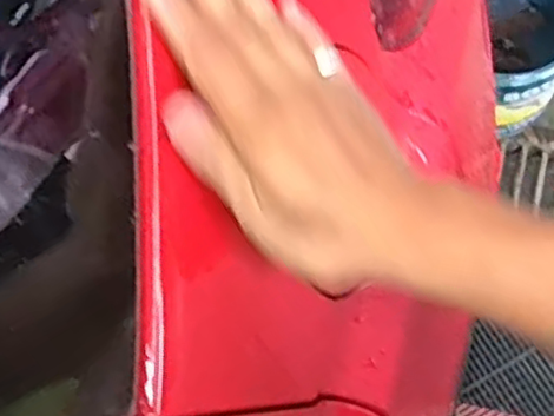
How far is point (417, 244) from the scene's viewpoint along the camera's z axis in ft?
1.170

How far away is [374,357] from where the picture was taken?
53.4 centimetres

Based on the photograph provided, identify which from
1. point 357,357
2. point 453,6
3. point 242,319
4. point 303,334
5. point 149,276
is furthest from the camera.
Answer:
point 453,6

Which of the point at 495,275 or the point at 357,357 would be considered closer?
the point at 495,275

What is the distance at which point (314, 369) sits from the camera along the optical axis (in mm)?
476

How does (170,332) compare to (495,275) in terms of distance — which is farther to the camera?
(170,332)

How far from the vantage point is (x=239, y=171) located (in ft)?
1.203

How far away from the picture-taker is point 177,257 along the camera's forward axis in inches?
15.52

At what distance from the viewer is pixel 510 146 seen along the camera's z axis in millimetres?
1667

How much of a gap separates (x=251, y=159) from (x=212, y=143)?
21 millimetres

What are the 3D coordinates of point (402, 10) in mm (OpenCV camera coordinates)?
(94, -146, 578)

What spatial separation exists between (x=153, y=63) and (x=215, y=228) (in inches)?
3.41

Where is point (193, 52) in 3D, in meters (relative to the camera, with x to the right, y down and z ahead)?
(-0.036, -0.070, 0.369)

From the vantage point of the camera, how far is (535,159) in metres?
1.641

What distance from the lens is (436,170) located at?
1.987 ft

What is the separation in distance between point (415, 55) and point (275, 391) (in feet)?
1.018

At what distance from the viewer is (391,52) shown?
23.18 inches

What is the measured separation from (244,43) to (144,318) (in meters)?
0.141

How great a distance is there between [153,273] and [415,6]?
1.082 feet

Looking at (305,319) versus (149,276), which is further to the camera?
(305,319)

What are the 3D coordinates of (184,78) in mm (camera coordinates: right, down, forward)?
(-42, -61, 384)

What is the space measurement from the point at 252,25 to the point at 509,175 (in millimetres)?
1384

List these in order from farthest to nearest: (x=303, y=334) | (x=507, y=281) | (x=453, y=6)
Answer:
1. (x=453, y=6)
2. (x=303, y=334)
3. (x=507, y=281)
